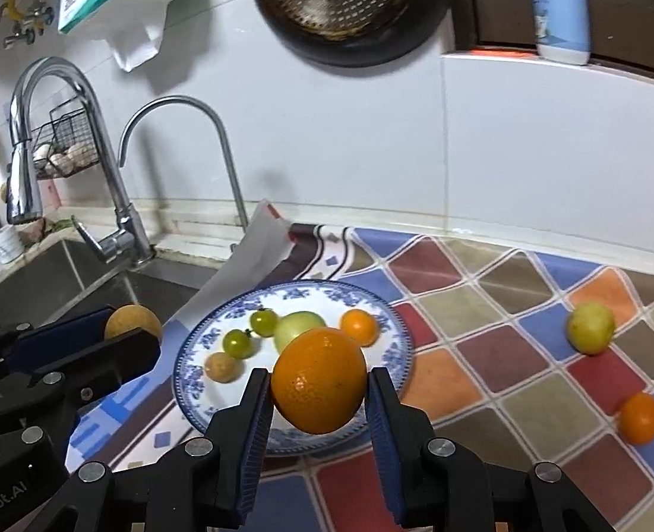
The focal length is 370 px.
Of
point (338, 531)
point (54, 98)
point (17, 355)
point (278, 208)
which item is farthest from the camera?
point (54, 98)

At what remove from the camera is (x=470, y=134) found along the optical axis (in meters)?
0.345

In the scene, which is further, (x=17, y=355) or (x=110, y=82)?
(x=110, y=82)

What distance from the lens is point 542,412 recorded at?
0.773 feet

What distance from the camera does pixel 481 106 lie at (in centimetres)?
32.3

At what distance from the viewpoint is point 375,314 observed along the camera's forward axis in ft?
1.155

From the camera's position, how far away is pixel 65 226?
2.681 ft

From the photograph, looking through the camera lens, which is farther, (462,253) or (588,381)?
(462,253)

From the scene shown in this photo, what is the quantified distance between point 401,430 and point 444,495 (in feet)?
0.075

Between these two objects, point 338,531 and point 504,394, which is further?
point 504,394

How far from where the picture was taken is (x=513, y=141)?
1.072 feet

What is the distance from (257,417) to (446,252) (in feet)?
1.130

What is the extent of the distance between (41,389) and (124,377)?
3.7 centimetres

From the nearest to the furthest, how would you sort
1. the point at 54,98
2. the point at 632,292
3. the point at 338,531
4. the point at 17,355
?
the point at 17,355, the point at 338,531, the point at 632,292, the point at 54,98

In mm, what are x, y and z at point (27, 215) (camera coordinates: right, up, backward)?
(-322, 58, -295)

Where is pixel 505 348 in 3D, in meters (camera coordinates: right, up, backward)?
(0.164, -0.073, -0.301)

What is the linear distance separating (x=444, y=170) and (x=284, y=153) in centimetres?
20.4

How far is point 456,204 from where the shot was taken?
0.394 m

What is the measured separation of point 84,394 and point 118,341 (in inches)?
1.02

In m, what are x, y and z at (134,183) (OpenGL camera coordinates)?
(-0.381, 0.167, -0.646)

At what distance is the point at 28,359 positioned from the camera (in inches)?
4.37

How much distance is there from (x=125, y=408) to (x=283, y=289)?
21.5 cm

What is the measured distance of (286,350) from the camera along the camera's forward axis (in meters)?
0.117
